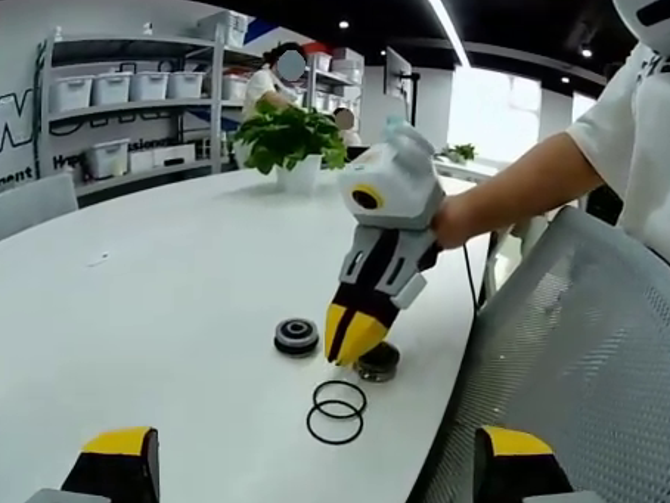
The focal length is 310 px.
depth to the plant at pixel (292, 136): 3 feet.
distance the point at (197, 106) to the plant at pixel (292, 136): 7 feet.
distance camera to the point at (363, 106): 18 feet.
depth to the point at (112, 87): 5 feet.
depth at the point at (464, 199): 1 foot.
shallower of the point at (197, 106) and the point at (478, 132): The point at (197, 106).
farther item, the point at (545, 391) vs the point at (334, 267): The point at (334, 267).
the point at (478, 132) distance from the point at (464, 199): 18 feet.
